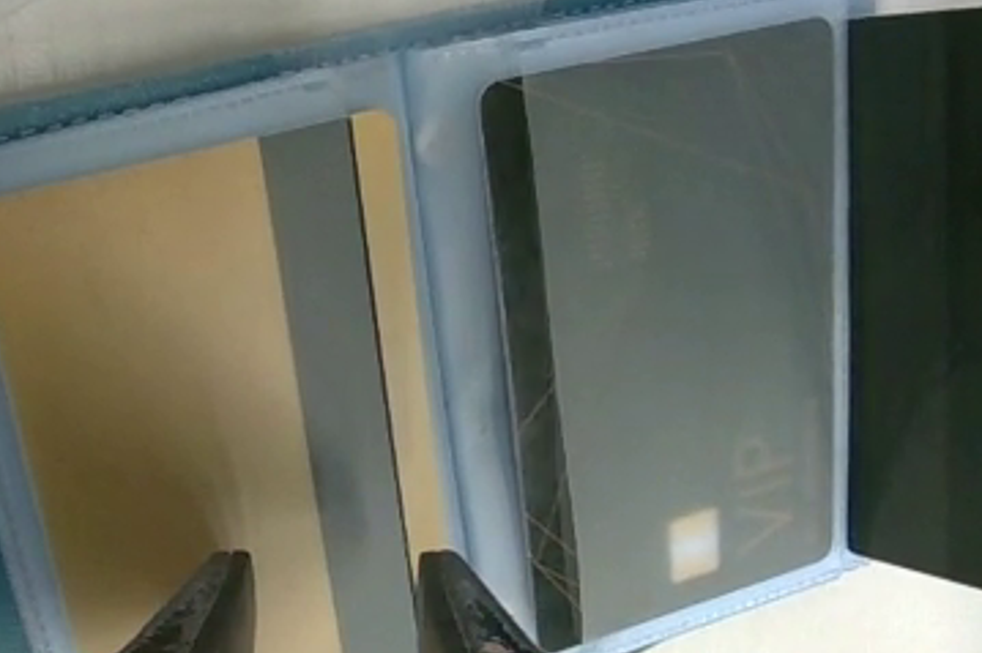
### longest dimension the black VIP card at pixel (x=663, y=151)
A) 0.048 m B) 0.148 m C) 0.259 m D) 0.084 m
D) 0.084 m

